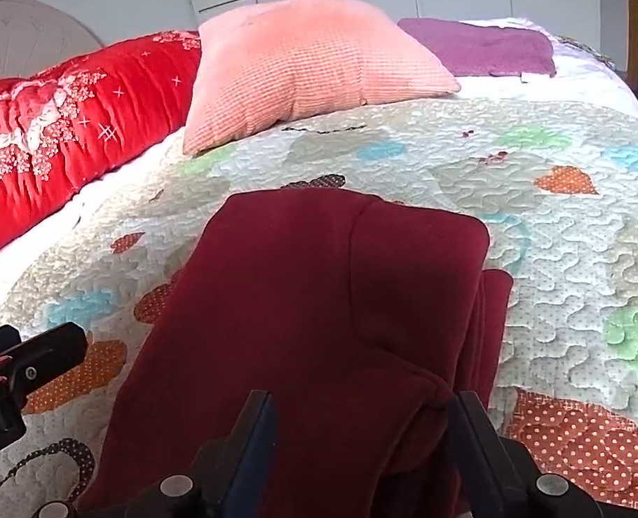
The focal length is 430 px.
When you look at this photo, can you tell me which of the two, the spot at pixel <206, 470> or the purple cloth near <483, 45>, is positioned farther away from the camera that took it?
purple cloth near <483, 45>
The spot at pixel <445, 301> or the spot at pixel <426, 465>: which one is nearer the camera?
spot at pixel <426, 465>
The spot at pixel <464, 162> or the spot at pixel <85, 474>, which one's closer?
spot at pixel <85, 474>
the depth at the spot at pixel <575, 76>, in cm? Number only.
61.8
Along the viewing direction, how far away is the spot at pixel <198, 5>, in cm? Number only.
211.7
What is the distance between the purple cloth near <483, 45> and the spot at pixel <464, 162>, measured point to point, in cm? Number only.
49.1
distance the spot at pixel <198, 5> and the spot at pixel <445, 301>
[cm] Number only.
254.4
